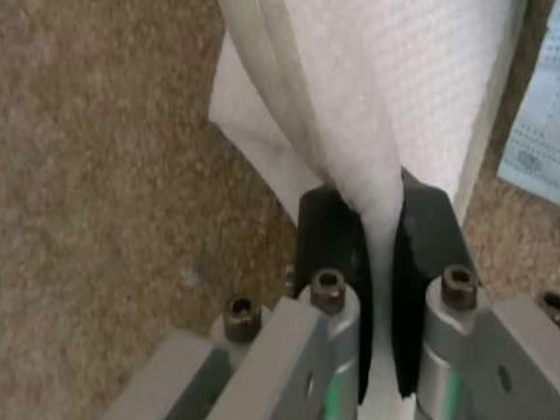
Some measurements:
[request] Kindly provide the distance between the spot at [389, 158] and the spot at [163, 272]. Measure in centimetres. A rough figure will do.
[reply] 10
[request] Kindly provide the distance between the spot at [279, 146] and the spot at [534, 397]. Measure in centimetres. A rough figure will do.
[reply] 9
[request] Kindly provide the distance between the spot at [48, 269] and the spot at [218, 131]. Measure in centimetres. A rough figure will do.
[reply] 8
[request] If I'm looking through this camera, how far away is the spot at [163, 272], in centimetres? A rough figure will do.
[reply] 17
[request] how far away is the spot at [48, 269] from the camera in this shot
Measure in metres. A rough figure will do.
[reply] 0.17
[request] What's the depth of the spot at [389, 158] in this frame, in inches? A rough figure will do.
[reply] 4
